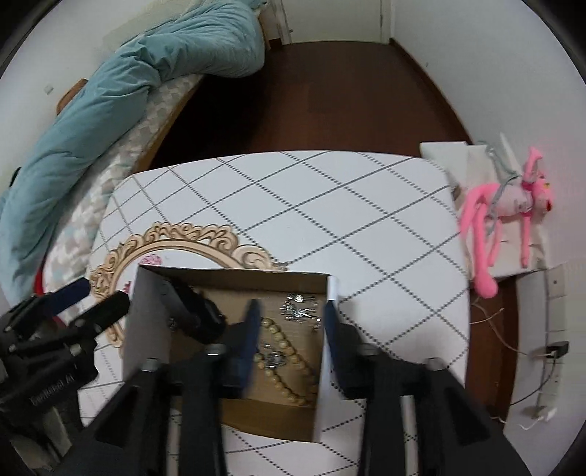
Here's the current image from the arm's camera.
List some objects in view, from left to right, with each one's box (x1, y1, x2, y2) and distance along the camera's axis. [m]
cardboard box: [123, 265, 337, 442]; 0.163 m
black plastic object: [159, 276, 226, 344]; 0.182 m
silver jewelry: [257, 341, 287, 369]; 0.194 m
silver jewelry: [280, 294, 321, 330]; 0.212 m

